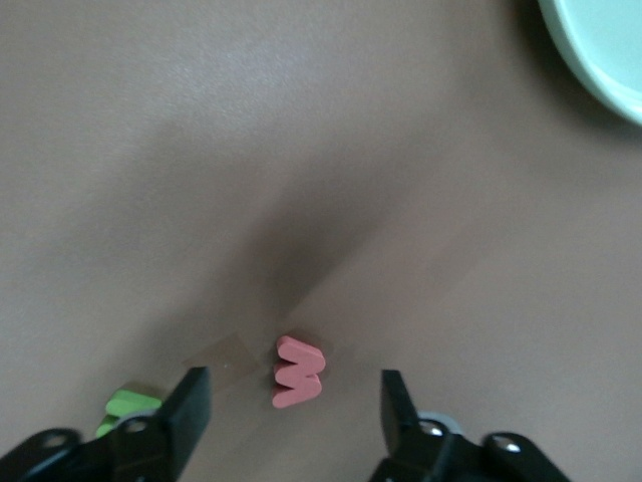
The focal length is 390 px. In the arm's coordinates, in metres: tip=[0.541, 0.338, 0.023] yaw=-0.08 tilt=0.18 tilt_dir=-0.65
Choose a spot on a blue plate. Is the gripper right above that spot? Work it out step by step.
Blue plate: at (596, 34)
Where the gripper would land: (292, 355)
Gap right in the image ~ 0.142 m
Gap up in the image ~ 0.146 m
Image right, in the arm's axes = (cos(yaw), sin(yaw)) = (cos(-0.08), sin(-0.08)) = (0.997, -0.080)
Image up, in the arm's axes = (-sin(yaw), cos(yaw)) = (0.080, 0.997)
Move = gap right * image right + gap up * image up = 0.142 * (0.997, -0.080) + 0.146 * (0.080, 0.997) = (0.153, 0.134) m
New position = tip + move = (0.541, 0.338) + (0.153, 0.134) = (0.694, 0.472) m
Distance to move = sqrt(0.153**2 + 0.134**2) = 0.203 m
Lined up (within 0.02 m)? 0.203 >= 0.02, so no
